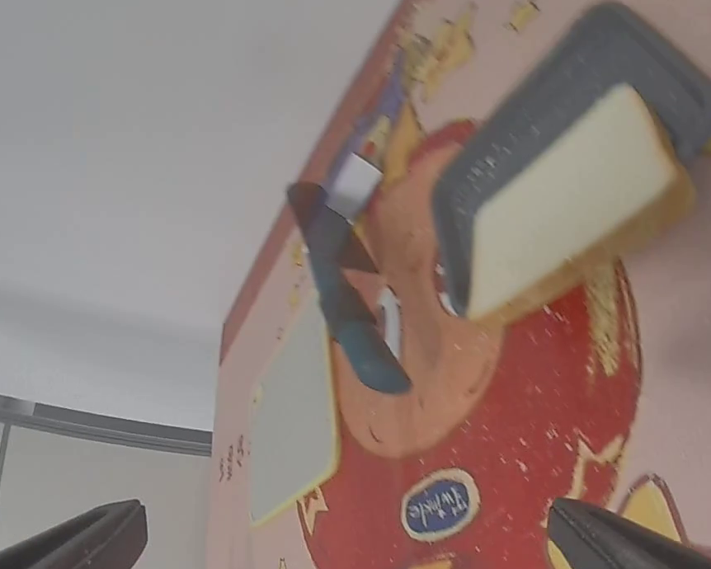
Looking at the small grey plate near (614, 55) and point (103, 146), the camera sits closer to the small grey plate near (614, 55).
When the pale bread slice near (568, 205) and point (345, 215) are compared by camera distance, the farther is point (345, 215).
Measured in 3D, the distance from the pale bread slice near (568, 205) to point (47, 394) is 168 cm.
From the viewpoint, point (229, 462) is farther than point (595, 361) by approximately 42 cm.
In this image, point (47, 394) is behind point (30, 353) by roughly 24 cm.
